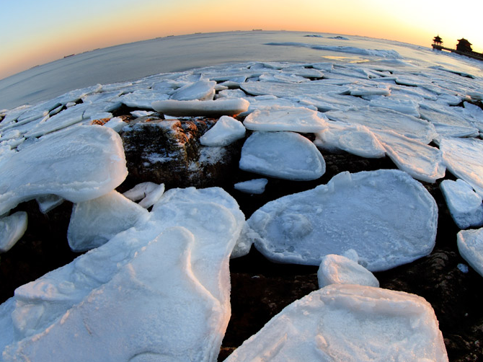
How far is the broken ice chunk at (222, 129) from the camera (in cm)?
174.6
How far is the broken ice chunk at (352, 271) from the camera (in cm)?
108.4
